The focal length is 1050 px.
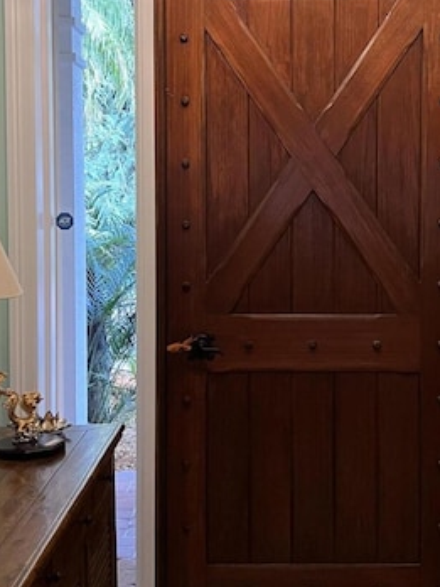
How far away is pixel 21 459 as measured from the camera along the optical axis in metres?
2.44

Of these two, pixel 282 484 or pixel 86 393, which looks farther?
pixel 86 393

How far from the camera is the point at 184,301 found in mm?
3355

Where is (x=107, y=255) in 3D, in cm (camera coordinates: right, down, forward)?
(-58, -20, 543)

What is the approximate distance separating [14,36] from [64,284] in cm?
147

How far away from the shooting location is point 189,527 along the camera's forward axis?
3.43m

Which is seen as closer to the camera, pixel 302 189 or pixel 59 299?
pixel 302 189

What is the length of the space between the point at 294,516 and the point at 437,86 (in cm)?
145

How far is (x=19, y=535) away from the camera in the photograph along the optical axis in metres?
1.92

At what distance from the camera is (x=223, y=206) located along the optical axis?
332 centimetres

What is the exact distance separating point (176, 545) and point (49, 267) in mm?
992

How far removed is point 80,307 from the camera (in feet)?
15.2

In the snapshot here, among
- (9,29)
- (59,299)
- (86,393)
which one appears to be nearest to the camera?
(9,29)

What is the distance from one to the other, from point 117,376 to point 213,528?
7.51 ft

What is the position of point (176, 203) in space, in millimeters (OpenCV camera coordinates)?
(-138, -288, 3321)

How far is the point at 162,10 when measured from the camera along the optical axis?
324cm

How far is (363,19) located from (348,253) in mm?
740

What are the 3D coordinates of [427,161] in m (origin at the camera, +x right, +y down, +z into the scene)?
(0.66, -0.42, 3.27)

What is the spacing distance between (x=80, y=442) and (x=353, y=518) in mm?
1171

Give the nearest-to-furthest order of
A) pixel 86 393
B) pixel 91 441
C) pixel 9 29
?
1. pixel 91 441
2. pixel 9 29
3. pixel 86 393

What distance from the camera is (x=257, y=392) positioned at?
3379 millimetres

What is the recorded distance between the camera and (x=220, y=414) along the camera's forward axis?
11.1 feet

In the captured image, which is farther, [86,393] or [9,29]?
[86,393]
